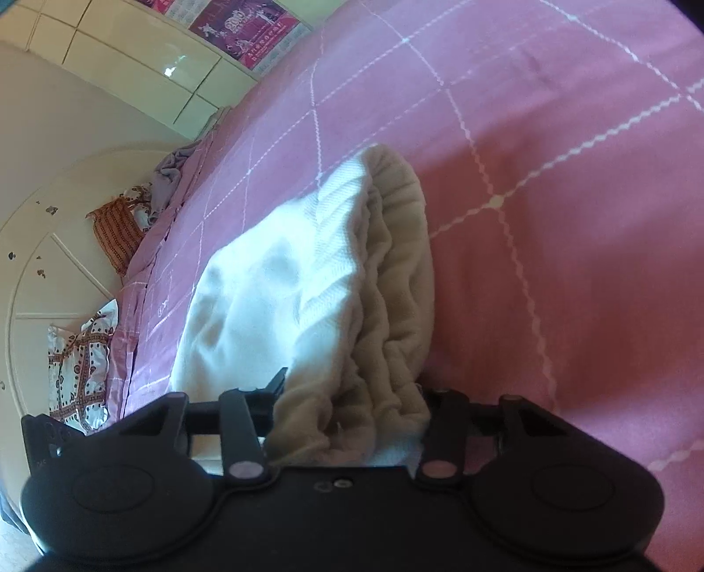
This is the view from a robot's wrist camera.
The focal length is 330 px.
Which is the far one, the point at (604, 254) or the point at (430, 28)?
point at (430, 28)

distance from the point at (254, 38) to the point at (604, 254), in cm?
187.6

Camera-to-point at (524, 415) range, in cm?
8.0

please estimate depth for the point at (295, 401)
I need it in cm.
9.0

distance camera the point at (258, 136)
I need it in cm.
53.6

